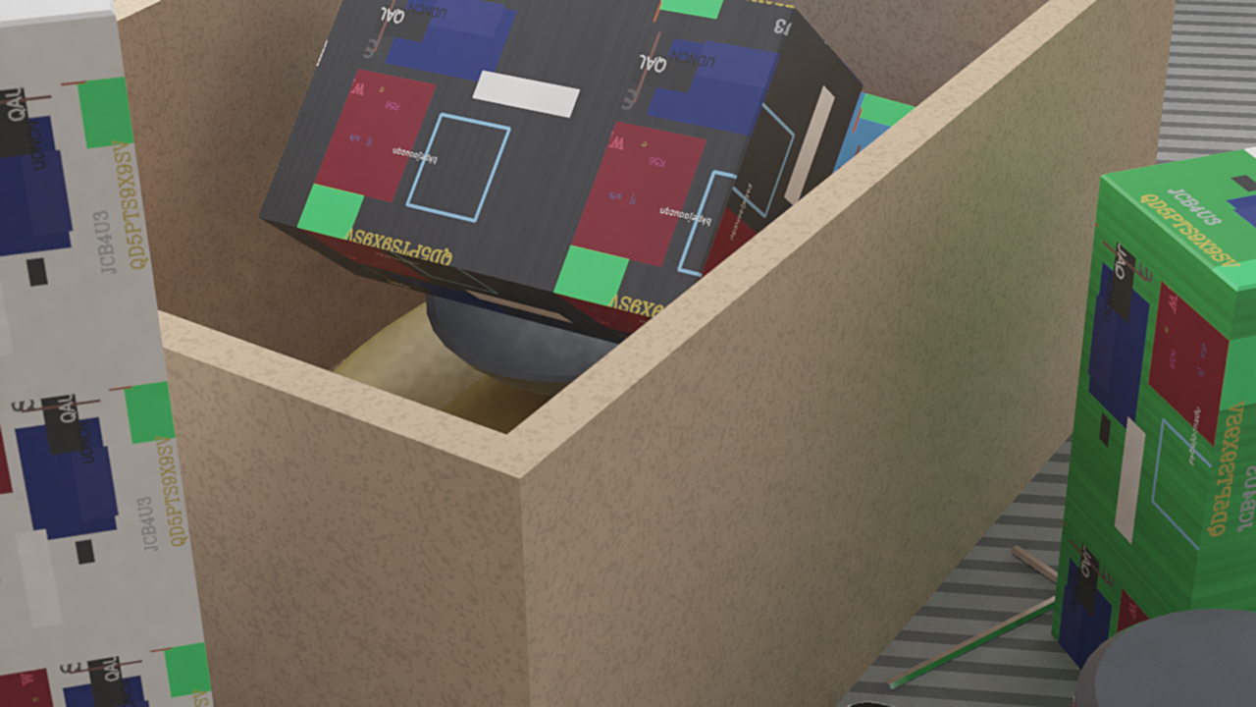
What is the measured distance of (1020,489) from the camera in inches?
29.81

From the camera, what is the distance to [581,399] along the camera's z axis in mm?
496

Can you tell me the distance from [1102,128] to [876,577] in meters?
0.172

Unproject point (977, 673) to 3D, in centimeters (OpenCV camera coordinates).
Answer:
(10.6, 9.7, 67.7)

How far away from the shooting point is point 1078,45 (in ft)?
2.249

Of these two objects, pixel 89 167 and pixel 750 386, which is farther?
pixel 750 386

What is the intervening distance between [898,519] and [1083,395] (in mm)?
67

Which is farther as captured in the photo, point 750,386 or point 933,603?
point 933,603

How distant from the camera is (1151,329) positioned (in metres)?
0.599

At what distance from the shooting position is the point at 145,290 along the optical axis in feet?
1.344

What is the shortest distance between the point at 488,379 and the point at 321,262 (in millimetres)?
88

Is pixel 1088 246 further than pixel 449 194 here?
Yes

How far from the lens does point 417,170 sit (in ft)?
2.211

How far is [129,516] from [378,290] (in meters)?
0.410

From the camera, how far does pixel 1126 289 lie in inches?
23.91

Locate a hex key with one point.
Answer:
[985, 634]

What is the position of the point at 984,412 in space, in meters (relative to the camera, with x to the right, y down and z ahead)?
(0.113, 0.019, 0.705)

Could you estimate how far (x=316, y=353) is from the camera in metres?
0.818
